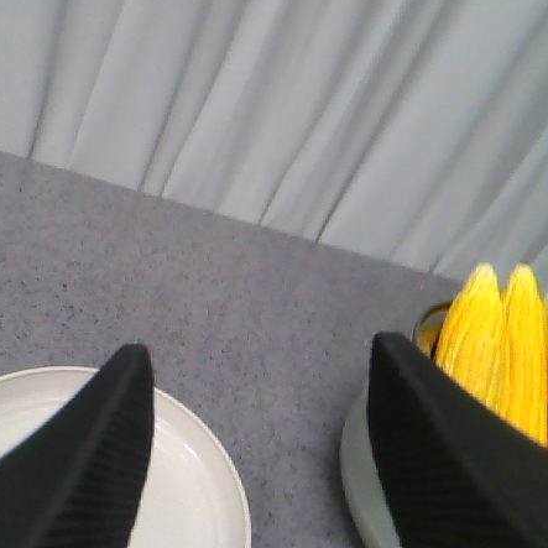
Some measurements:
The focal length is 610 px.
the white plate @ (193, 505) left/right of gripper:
left
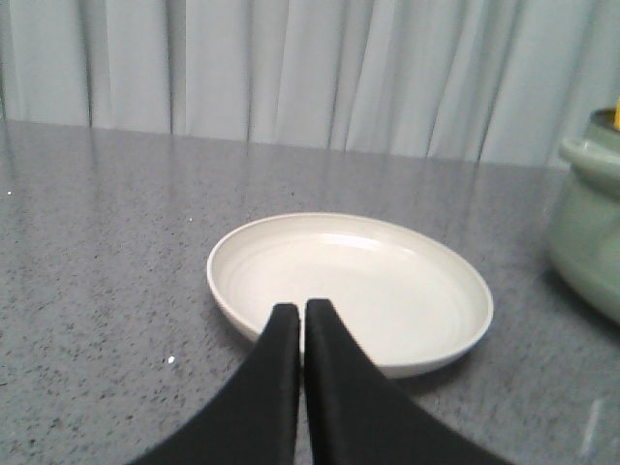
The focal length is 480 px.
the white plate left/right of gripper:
right
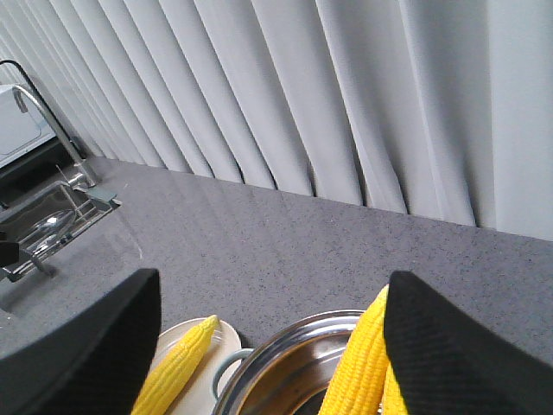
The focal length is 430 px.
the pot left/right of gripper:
right
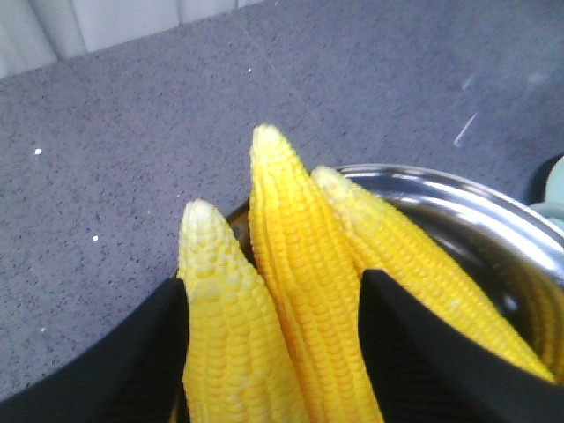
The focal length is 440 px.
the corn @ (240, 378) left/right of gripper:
left
